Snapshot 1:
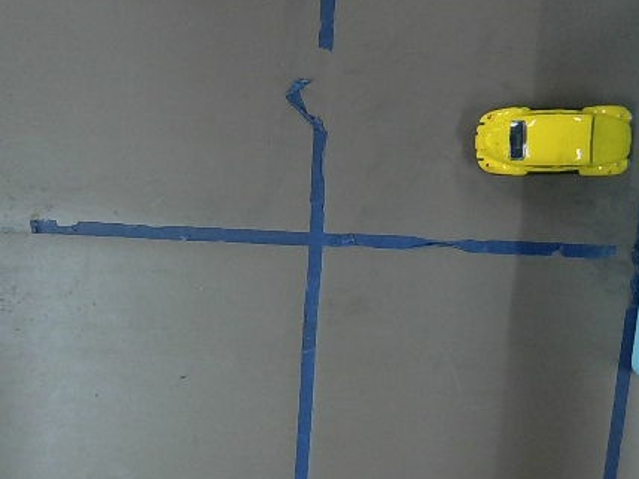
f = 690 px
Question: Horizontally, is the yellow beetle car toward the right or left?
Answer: Right.

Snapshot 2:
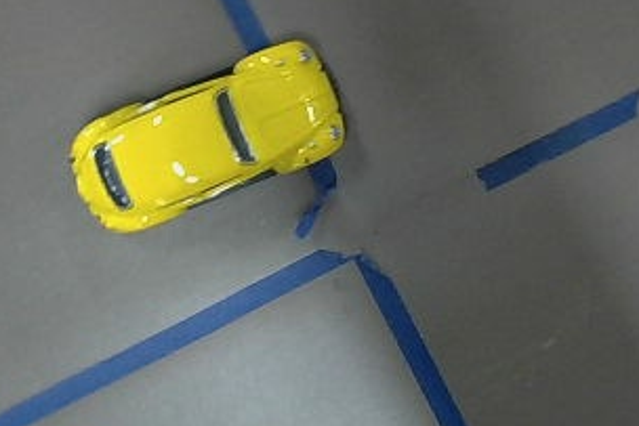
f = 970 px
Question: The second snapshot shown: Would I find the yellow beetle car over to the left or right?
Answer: Left.

